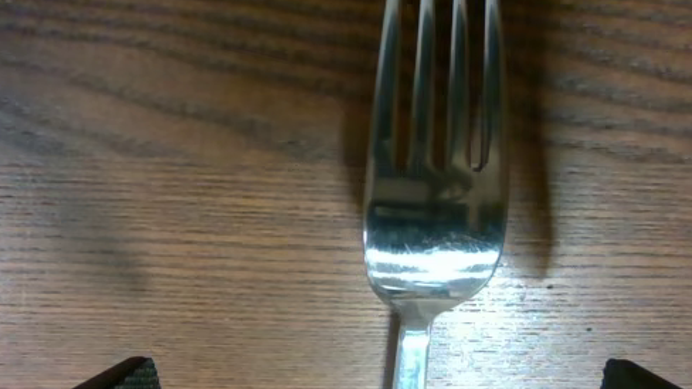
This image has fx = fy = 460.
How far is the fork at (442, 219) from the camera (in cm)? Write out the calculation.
Real size ~ 2.6 cm
Edges: (365, 217), (505, 221)
Apparent size = sqrt((505 - 365)**2 + (221 - 217)**2) = 140 px
Distance = focal length * real size / apparent size = 460 * 2.6 / 140 = 8.5 cm
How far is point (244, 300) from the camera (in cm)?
11.1
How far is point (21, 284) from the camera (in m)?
0.11
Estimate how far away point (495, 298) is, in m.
0.11
